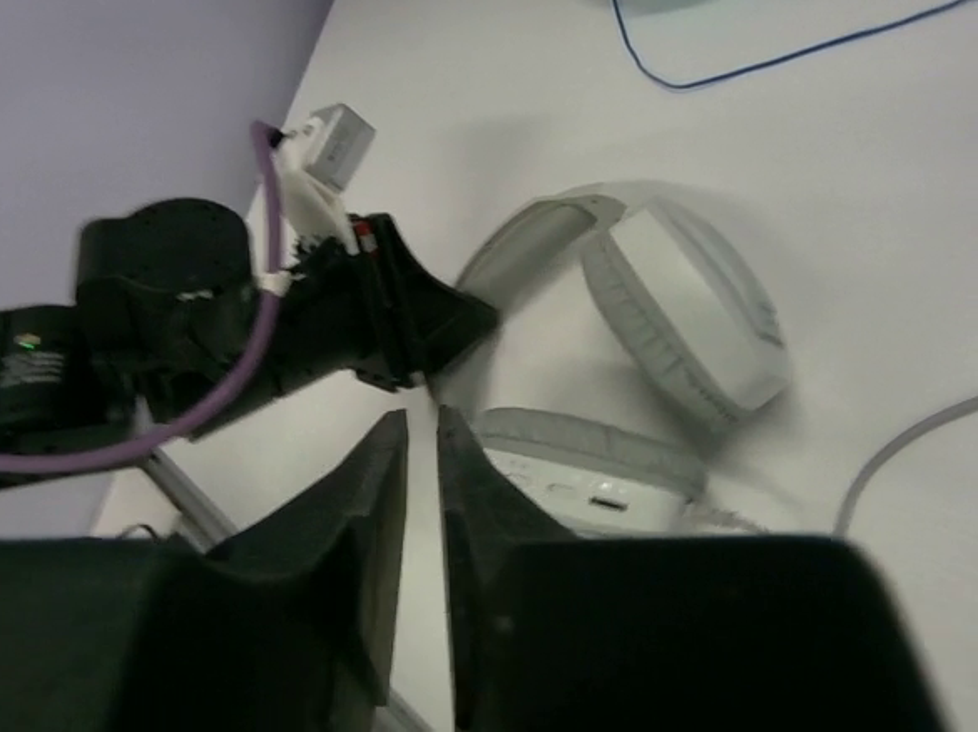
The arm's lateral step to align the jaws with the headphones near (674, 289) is 10.0 cm right.
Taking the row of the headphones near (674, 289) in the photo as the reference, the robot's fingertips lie below it.
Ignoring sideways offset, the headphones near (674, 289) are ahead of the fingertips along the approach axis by 10.7 cm.
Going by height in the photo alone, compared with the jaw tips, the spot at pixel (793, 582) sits lower.
